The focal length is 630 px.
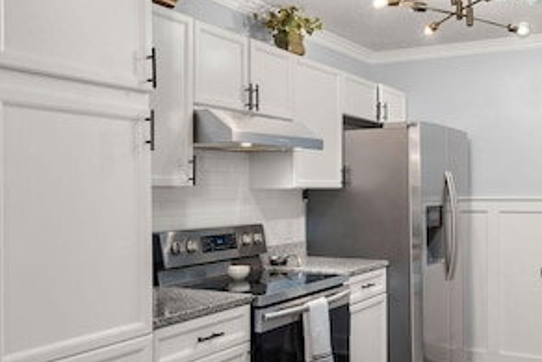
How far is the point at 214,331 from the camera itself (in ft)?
8.54

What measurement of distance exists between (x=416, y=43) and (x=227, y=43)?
2161 mm

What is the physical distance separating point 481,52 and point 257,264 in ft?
8.12

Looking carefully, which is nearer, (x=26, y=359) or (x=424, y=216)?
(x=26, y=359)

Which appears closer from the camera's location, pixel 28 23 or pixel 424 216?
pixel 28 23

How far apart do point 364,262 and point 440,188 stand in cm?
78

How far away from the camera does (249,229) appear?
3834 millimetres

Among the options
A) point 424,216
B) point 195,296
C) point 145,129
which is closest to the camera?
point 145,129

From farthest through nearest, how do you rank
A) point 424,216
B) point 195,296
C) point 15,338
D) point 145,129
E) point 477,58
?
point 477,58 → point 424,216 → point 195,296 → point 145,129 → point 15,338

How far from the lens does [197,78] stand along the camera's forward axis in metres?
3.10

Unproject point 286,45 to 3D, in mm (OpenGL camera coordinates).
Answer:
(108, 808, -3804)

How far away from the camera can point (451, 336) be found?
14.1 feet

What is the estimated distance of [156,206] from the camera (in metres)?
3.29

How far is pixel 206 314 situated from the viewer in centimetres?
256

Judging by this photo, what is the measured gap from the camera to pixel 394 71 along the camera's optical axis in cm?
522

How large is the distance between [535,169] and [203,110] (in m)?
2.71

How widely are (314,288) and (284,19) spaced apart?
1641mm

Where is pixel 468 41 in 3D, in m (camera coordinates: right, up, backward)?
(1.54, 1.09, -4.74)

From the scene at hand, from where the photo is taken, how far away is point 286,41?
380cm

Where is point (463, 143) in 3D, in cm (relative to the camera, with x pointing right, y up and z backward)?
(146, 29, -459)

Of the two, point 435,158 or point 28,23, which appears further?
point 435,158

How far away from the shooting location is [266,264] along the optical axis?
385 cm

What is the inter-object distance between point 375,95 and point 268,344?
94.2 inches
